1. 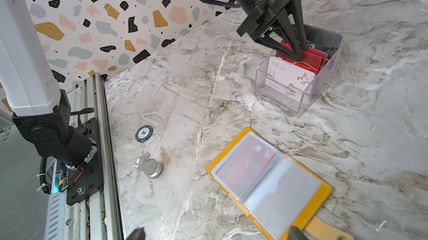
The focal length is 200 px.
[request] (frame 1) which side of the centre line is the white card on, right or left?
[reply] Right
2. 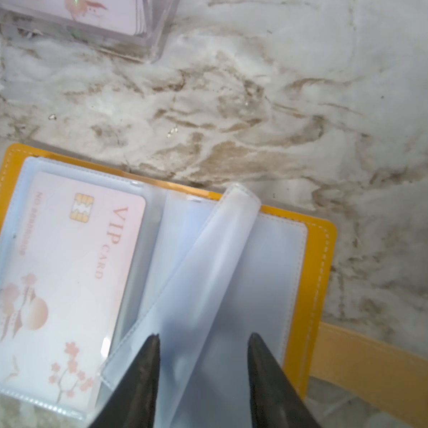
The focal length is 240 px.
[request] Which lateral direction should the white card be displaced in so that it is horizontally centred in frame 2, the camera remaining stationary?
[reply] Right
